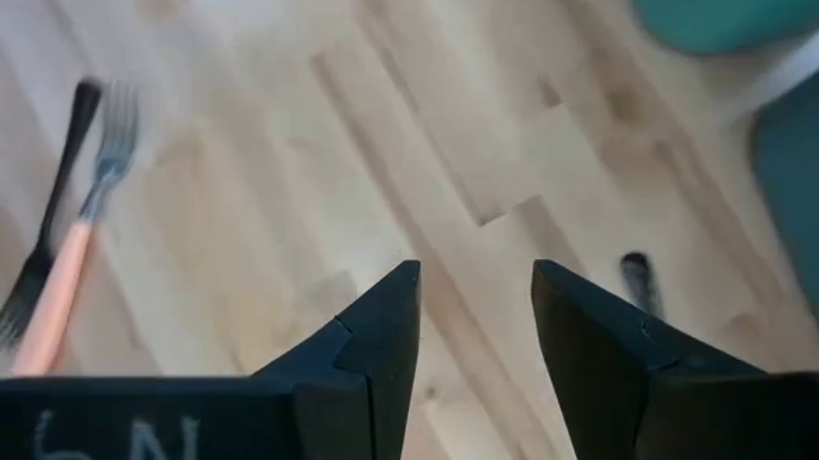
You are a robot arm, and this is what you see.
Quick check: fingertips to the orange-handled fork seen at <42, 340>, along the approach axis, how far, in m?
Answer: Around 0.139 meters to go.
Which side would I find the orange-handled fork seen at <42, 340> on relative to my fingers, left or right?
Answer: My answer: left.
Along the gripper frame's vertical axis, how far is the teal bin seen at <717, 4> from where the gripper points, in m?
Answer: It's 0.072 meters up in the gripper's frame.
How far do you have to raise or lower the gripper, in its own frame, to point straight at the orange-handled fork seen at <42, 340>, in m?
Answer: It's 0.122 meters down in the gripper's frame.
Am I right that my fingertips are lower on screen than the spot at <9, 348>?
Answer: Nope.
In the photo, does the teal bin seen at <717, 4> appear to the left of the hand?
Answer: Nope
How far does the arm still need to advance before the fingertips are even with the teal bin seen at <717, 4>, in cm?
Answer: Close to 15.4 centimeters.
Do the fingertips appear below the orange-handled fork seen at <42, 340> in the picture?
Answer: Nope.
